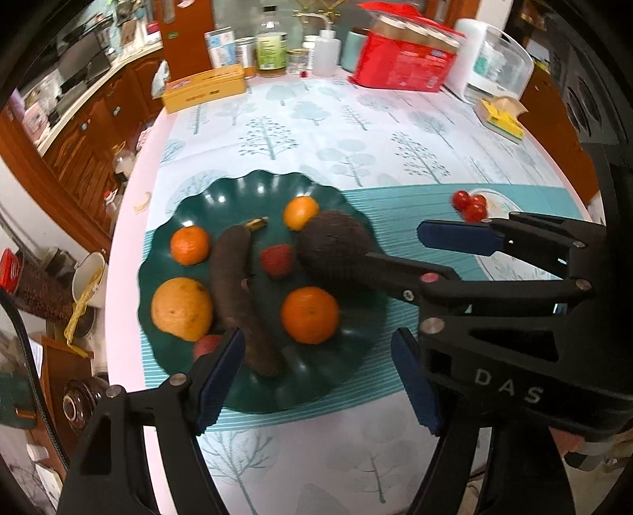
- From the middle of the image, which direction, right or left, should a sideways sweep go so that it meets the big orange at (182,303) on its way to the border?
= left
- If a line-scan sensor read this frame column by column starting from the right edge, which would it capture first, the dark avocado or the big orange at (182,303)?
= the dark avocado
